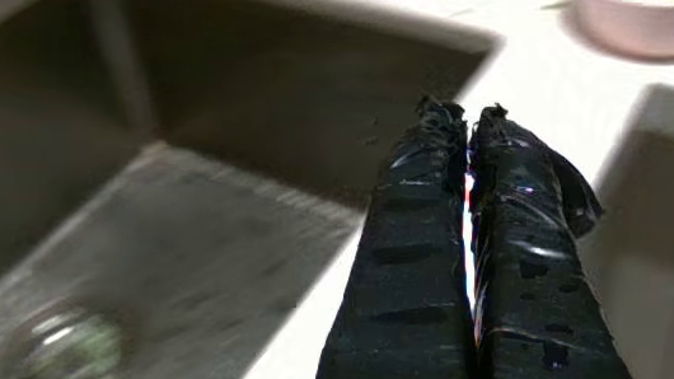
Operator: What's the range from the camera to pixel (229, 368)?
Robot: 25.7 inches.
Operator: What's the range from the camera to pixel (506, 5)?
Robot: 23.0 inches.
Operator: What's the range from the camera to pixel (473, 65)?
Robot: 23.2 inches.
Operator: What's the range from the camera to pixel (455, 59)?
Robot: 23.4 inches.
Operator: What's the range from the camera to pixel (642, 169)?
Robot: 21.9 inches.
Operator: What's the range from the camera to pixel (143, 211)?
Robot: 31.1 inches.
